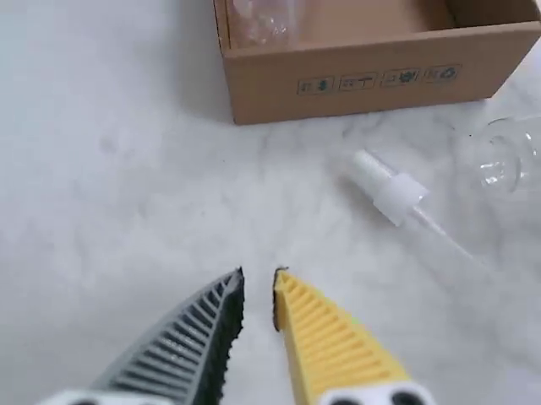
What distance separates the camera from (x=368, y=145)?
214 mm

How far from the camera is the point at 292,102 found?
0.682 feet

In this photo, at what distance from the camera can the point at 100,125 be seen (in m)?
0.219

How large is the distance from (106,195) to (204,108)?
74 mm

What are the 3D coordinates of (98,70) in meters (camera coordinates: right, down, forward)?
(-0.106, -0.082, 0.235)

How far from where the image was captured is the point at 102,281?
7.26 inches

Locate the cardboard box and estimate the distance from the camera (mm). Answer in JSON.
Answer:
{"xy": [372, 77], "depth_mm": 200}

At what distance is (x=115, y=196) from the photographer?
20.2 cm

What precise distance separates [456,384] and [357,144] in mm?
126

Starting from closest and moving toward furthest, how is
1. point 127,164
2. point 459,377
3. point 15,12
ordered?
1. point 459,377
2. point 127,164
3. point 15,12

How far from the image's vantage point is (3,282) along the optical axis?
0.604 ft

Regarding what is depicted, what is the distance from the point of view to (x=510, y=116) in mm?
221

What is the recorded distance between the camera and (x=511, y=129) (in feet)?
0.715

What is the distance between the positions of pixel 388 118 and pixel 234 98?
9.0 cm

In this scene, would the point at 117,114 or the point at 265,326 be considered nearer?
the point at 265,326

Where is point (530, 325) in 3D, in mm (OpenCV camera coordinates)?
(121, 57, 178)

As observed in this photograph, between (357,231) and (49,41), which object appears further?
(49,41)

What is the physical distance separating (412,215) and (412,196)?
15 millimetres
